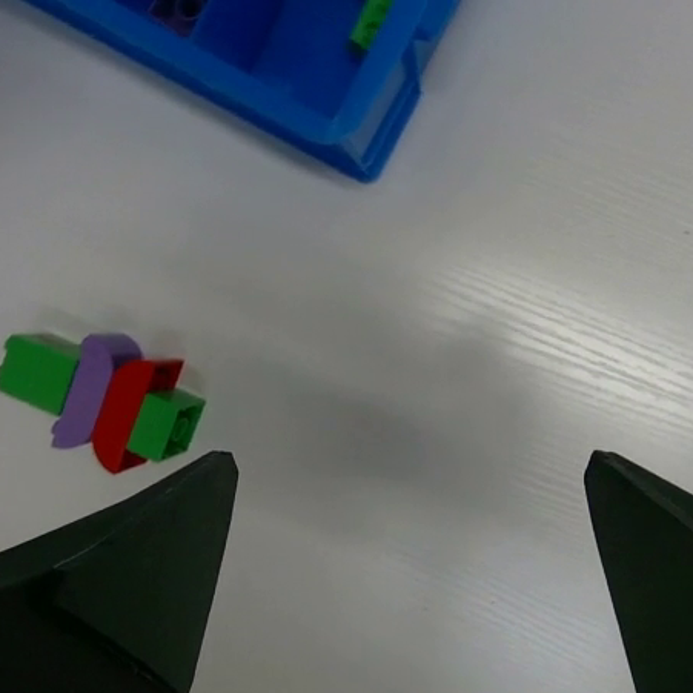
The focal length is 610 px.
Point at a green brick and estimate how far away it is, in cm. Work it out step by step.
Position in the image: (36, 372)
Edges: (25, 401), (48, 334)
Span in pixels = √((48 − 25)² + (401 − 334)²) = 71 px
Real span ≈ 3.7 cm
Depth = focal length × real span / span in pixels = 610 × 3.7 / 71 = 31.8 cm
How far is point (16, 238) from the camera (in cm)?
33.6
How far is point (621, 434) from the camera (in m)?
0.312
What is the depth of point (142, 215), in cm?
32.8
